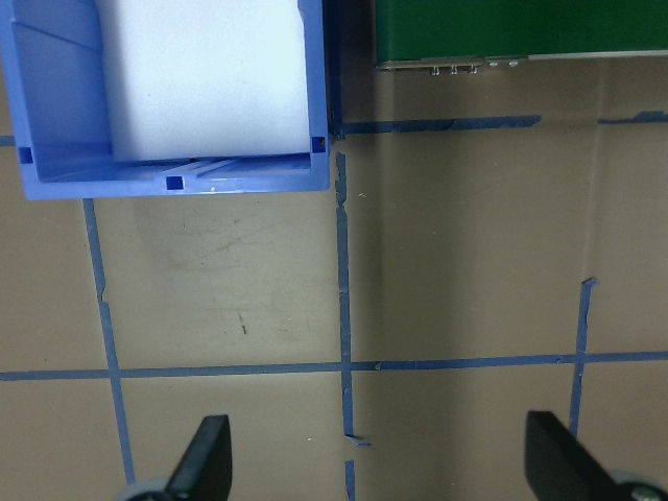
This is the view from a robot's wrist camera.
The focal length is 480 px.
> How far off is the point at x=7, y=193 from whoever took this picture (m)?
0.460 meters.
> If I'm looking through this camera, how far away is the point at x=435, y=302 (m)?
0.479 meters.
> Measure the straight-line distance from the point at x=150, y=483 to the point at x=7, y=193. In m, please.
0.341 meters.
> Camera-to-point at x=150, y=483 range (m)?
0.538 meters.
